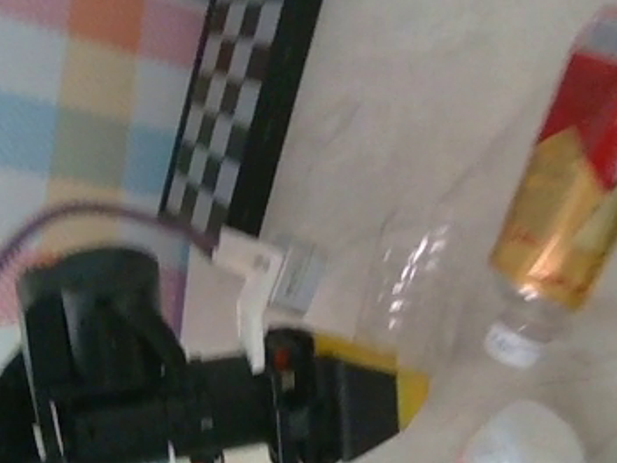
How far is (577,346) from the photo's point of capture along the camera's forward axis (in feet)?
1.233

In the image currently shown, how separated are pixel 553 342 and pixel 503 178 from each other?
112 millimetres

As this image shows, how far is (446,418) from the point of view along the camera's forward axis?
17.68 inches

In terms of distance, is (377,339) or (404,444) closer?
(404,444)

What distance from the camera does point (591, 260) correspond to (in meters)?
0.322

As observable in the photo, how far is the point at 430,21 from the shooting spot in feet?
1.729

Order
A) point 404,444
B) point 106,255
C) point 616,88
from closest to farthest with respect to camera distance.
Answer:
1. point 616,88
2. point 106,255
3. point 404,444

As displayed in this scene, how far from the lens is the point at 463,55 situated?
0.491 meters

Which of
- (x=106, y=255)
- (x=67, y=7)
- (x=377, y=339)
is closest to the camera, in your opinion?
(x=106, y=255)

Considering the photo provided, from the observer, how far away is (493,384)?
0.421 m

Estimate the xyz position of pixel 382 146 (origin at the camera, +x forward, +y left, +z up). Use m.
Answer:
(0.553, -0.060, 0.067)

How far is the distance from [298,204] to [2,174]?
367 millimetres

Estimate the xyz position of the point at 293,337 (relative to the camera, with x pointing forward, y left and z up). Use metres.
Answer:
(0.416, 0.009, -0.064)

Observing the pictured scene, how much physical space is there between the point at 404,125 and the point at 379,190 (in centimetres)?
5.4

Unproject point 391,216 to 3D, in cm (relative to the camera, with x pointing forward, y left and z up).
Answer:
(53.1, -6.5, 1.1)

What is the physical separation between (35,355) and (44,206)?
1.718 feet

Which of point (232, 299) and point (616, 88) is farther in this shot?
point (232, 299)

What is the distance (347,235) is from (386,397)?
0.690 ft

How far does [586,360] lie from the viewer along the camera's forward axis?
1.214ft

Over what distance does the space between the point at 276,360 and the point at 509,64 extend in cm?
24.5

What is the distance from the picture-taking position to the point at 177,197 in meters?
0.789

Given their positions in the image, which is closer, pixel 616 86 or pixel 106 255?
pixel 616 86

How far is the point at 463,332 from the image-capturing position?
449mm
